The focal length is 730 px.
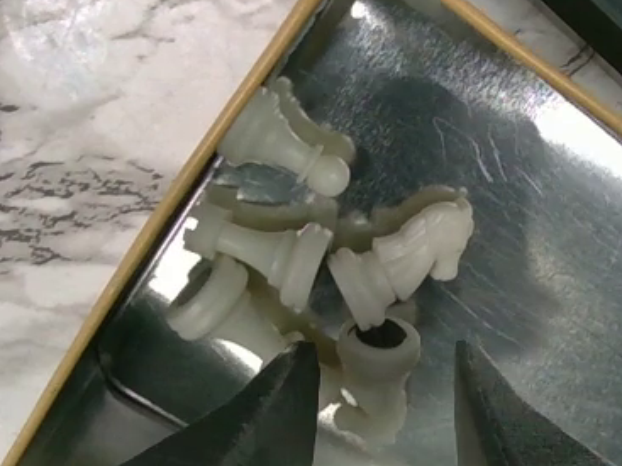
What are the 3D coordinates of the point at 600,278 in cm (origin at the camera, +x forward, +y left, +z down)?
(15.4, -6.4, 1.0)

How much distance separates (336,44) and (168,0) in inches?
1.30

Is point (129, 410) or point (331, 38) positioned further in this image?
point (129, 410)

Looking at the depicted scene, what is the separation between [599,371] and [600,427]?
0.044ft

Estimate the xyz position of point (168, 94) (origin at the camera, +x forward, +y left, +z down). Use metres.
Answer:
(0.153, 0.027, -0.027)

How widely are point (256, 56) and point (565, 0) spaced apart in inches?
2.35

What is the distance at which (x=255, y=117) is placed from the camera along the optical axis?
0.452 ft

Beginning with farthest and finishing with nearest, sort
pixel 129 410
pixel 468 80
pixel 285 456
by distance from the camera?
pixel 129 410 > pixel 468 80 > pixel 285 456

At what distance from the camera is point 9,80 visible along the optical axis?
6.13 inches

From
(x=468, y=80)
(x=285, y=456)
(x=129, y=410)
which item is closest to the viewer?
(x=285, y=456)

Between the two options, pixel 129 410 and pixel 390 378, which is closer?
pixel 390 378

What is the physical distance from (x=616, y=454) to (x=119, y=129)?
0.448 feet

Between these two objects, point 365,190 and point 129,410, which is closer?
point 365,190

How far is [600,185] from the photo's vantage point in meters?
0.15

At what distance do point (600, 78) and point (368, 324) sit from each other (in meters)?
0.07

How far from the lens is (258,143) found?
0.14m

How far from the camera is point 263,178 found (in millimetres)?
149

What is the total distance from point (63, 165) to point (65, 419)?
0.06 metres

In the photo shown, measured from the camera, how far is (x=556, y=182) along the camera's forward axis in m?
0.15

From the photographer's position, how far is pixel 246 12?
146 millimetres

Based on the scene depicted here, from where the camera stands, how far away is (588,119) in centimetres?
14.2

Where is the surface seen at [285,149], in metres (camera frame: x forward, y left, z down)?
(0.140, 0.004, -0.015)

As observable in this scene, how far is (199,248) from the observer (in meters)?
0.15
